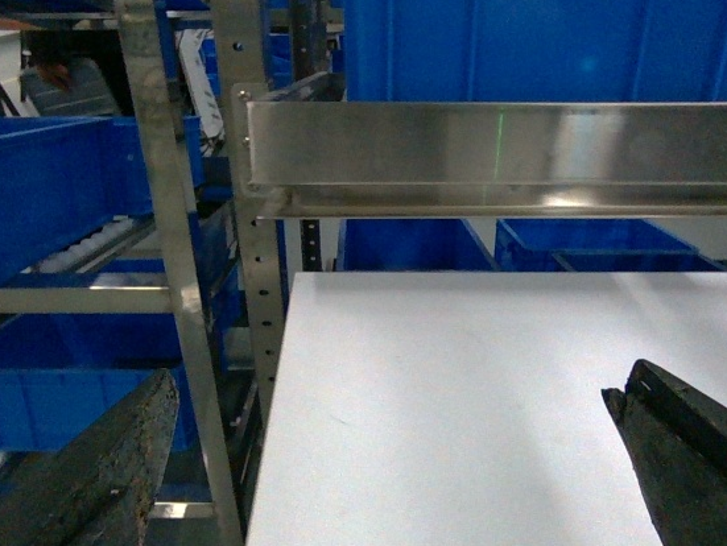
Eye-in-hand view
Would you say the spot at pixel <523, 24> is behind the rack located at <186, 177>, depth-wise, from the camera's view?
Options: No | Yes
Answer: No
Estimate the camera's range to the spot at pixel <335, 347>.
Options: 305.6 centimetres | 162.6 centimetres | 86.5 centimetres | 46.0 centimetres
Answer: 46.0 centimetres
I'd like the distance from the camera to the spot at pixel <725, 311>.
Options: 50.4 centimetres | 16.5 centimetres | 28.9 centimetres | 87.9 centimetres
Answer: 50.4 centimetres
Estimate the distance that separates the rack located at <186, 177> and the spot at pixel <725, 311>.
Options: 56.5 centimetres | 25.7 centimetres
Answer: 56.5 centimetres
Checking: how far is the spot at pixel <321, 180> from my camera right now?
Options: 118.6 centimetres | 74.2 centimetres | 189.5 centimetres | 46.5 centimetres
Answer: 46.5 centimetres
